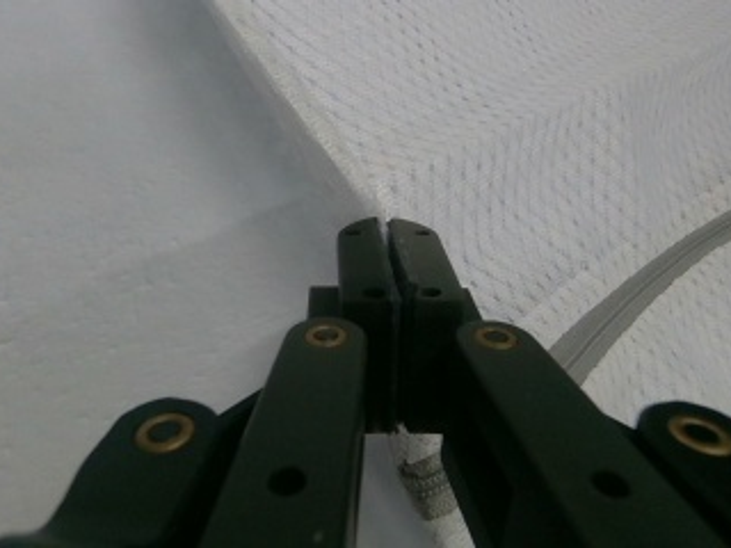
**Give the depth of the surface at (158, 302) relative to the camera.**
About 4.5 inches.

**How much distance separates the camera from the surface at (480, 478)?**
The camera is 2.8 inches from the surface at (480, 478).

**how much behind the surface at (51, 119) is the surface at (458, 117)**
Something like 2.3 inches.

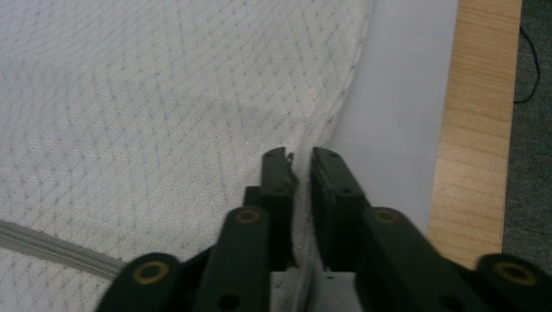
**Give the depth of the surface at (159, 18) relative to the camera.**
About 5.9 inches.

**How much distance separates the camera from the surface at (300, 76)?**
The camera is 5.5 inches from the surface at (300, 76).

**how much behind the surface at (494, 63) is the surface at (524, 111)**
Something like 27.8 inches.

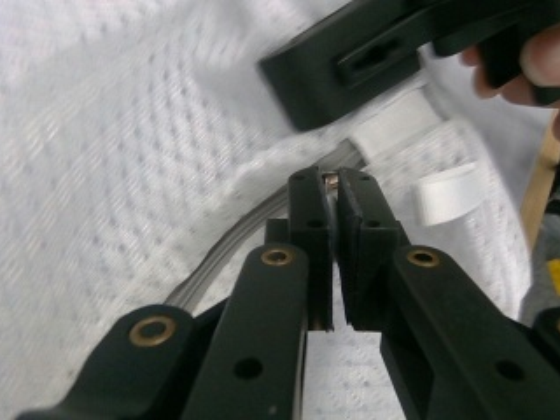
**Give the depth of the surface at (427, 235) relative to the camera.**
About 6.1 inches.

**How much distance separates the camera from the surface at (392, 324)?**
The camera is 2.9 inches from the surface at (392, 324).

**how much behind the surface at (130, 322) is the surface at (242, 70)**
Something like 3.6 inches.

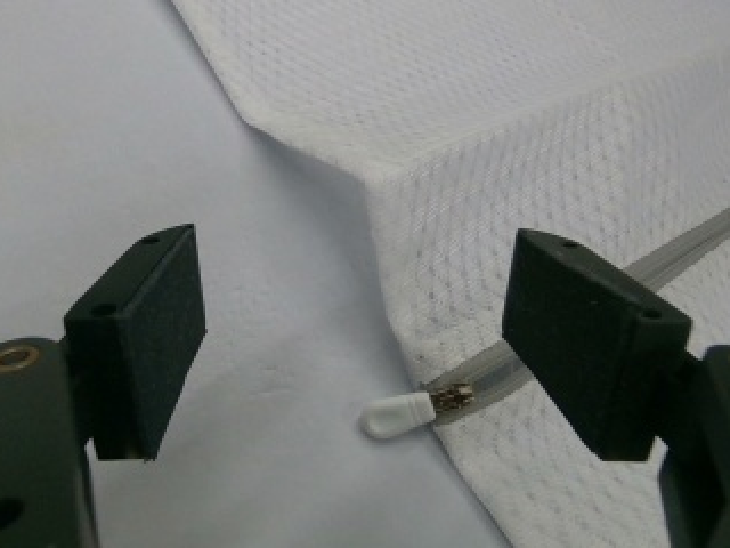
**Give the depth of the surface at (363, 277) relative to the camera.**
About 6.4 inches.

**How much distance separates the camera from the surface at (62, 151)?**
The camera is 6.2 inches from the surface at (62, 151).

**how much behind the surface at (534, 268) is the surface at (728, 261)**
Something like 4.1 inches.

